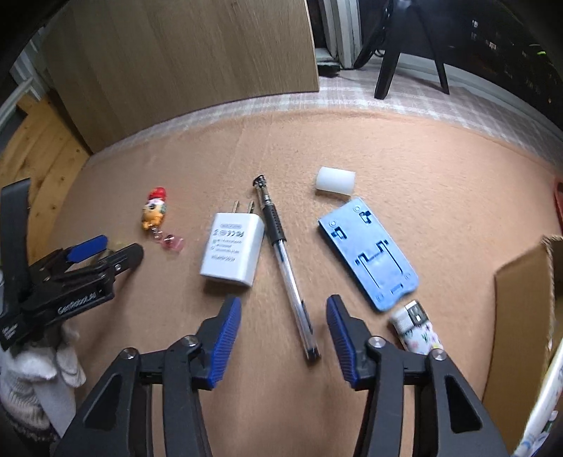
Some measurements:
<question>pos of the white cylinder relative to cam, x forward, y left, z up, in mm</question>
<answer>(160, -38, 49)</answer>
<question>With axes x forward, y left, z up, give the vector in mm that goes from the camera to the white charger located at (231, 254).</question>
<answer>(138, 33, -7)</answer>
